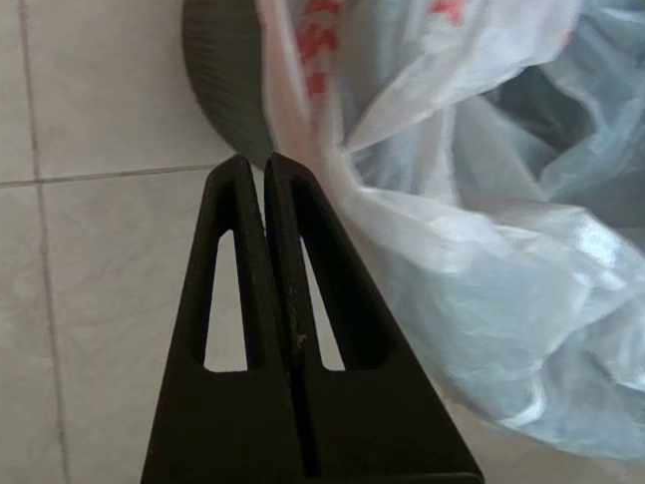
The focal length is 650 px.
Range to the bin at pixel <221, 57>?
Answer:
31.2 centimeters
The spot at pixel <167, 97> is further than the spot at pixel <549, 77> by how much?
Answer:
8.0 centimeters
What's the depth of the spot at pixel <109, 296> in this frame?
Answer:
42.0 centimeters
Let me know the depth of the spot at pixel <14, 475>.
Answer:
43.1 centimeters
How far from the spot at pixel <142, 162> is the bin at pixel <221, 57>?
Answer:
11.7 centimeters
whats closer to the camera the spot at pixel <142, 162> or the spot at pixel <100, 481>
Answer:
the spot at pixel <142, 162>
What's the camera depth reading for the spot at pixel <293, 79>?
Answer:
15.0 centimeters
